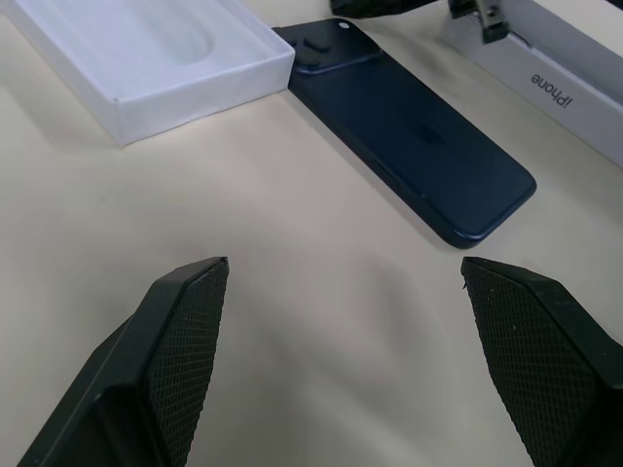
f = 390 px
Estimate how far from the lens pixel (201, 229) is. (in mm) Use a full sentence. The camera sees pixel (201, 229) at a depth of 133 millimetres.
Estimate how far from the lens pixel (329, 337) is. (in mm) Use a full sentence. The camera sees pixel (329, 337) at a depth of 124 millimetres.
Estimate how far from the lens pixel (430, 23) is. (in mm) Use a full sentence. The camera sees pixel (430, 23) at a depth of 274 millimetres.
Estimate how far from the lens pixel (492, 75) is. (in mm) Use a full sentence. The camera sees pixel (492, 75) at a depth of 259 millimetres.
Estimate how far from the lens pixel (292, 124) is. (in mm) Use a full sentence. The camera sees pixel (292, 124) at a depth of 177 millimetres.
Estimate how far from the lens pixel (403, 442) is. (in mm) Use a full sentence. The camera sees pixel (403, 442) at a depth of 112 millimetres.
